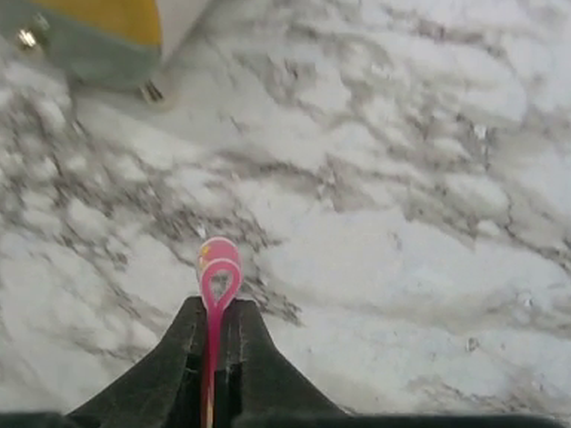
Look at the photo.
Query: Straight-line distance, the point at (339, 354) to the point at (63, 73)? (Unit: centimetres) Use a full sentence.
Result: The straight-line distance between the point at (339, 354) and the point at (63, 73) is 30.7 cm.
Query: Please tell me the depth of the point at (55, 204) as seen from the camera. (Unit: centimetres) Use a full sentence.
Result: From the viewpoint of this photo, the point at (55, 204) is 40.9 cm away.
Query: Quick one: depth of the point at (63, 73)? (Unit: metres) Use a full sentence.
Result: The camera is separated from the point at (63, 73) by 0.459 m.
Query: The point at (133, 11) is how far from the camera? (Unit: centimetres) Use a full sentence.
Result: The distance between the lens and the point at (133, 11) is 31.8 cm.
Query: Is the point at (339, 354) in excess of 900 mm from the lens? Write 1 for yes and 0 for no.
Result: 0
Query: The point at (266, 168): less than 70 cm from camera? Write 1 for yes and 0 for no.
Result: 1
